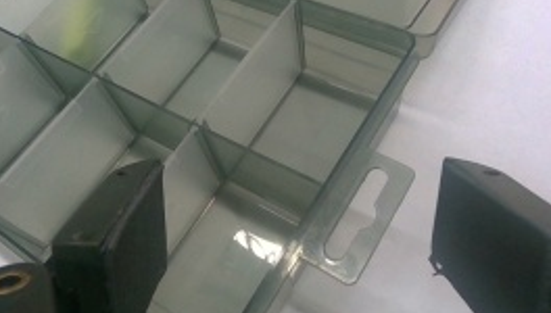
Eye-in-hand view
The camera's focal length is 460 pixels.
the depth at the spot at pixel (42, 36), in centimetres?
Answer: 19 cm
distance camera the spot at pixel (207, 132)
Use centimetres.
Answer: 15 cm
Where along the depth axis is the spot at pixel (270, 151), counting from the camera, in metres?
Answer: 0.19 m
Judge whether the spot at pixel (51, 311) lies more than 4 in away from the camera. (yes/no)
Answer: no
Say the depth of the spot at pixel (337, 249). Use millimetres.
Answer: 134 mm
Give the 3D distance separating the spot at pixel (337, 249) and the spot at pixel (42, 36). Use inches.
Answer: 6 in
